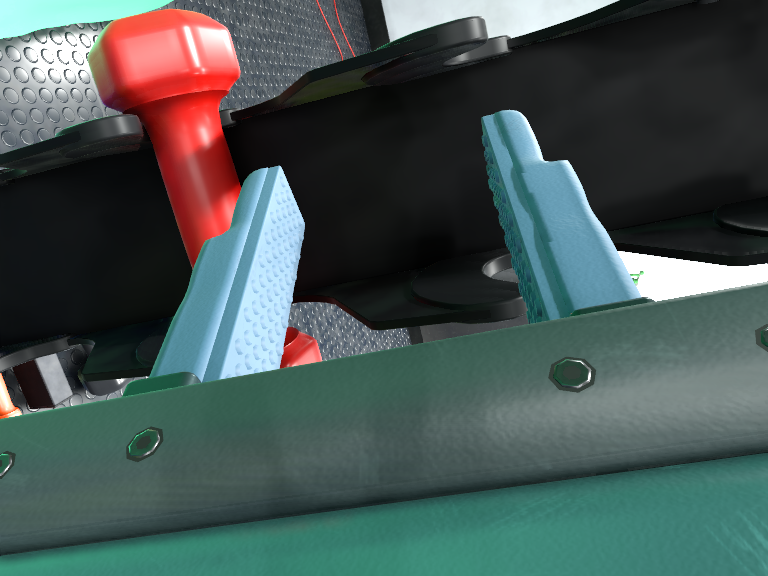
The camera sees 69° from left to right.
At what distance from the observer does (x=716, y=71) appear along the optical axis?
209 millimetres

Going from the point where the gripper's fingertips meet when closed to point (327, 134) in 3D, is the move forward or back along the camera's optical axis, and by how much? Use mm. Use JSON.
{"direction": "forward", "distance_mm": 84}

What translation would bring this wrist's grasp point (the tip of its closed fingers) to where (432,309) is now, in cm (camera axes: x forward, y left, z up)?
(3.7, -1.5, -3.8)

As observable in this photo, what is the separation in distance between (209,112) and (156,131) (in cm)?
2.0

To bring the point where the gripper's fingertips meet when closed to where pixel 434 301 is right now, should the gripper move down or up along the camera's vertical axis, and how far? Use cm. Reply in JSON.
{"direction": "down", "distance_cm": 3.5}

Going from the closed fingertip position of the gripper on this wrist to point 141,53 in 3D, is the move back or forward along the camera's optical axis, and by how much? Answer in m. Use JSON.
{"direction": "forward", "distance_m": 0.035}

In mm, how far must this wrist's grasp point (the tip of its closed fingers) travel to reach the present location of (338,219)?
96

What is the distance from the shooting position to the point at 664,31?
20.7cm

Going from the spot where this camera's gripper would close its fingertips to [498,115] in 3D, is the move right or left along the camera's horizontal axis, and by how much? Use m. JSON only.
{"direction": "right", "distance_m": 0.027}

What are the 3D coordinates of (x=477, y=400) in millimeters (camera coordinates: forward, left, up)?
(60, -10, -12)

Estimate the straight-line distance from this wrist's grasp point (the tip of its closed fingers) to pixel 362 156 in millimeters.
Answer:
89

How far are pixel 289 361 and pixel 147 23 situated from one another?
0.423 feet

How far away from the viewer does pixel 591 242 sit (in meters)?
0.093

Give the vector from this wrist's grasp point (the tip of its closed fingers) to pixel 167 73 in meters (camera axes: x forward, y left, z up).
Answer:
(0.038, 0.074, 0.042)

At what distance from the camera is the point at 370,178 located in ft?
0.777

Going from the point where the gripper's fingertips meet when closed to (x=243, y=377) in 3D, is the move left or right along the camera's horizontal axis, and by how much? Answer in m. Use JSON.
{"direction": "left", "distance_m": 0.019}

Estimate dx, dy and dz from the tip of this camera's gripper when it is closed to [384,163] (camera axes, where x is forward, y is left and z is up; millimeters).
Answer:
(85, 1, 22)

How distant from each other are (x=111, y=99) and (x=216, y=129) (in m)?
0.036

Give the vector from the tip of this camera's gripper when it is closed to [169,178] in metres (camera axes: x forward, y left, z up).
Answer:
(0.058, 0.081, 0.010)

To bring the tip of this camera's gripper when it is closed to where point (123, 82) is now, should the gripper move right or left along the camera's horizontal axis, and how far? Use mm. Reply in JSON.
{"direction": "left", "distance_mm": 88}
